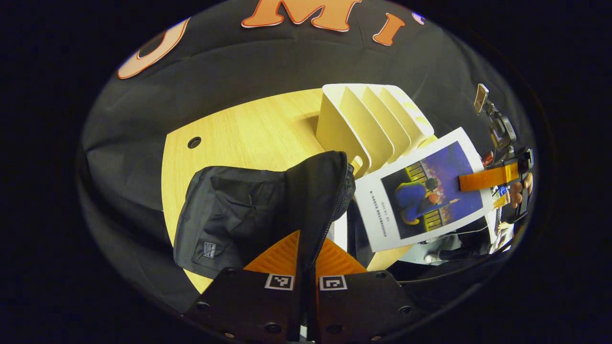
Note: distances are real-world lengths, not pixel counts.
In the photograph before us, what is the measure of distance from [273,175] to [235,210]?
0.416 feet

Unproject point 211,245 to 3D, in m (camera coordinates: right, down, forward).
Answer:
(-0.195, 0.165, 0.243)

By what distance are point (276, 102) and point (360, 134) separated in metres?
0.398

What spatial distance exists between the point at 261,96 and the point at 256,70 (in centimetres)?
15.8

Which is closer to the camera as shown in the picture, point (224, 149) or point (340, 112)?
point (340, 112)

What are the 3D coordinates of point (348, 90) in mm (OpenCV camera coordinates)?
(118, -265, 348)

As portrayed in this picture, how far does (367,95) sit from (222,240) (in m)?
0.588

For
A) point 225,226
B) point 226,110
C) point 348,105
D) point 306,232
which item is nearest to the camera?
point 306,232

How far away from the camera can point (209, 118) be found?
1.690 ft

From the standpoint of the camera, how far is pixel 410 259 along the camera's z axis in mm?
959

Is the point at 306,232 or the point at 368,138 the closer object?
the point at 306,232

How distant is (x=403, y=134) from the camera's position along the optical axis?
351mm

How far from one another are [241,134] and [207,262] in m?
0.445

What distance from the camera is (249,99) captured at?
53.8 cm

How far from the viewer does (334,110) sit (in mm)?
322

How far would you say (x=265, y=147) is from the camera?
453 mm

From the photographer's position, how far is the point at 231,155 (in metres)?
0.430

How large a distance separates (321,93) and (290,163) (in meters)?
0.459

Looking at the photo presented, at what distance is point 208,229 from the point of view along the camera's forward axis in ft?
0.857

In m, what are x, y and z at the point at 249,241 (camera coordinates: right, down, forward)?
(-0.114, 0.153, 0.269)

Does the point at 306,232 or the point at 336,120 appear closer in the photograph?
the point at 306,232

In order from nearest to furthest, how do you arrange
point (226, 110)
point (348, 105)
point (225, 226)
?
point (225, 226)
point (348, 105)
point (226, 110)

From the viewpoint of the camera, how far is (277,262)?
0.274 ft
